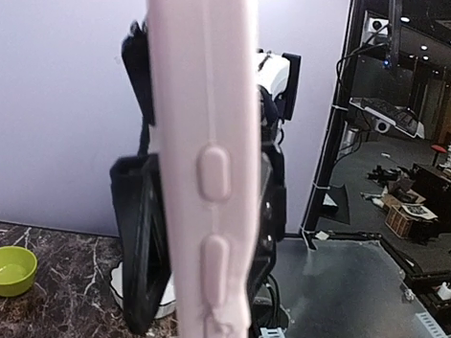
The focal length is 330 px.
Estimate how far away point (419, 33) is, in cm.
383.1
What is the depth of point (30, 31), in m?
0.615
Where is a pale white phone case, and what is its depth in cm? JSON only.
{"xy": [202, 11], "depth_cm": 4.1}
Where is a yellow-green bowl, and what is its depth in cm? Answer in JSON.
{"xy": [8, 268], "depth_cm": 53.4}
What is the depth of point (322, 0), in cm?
63.0
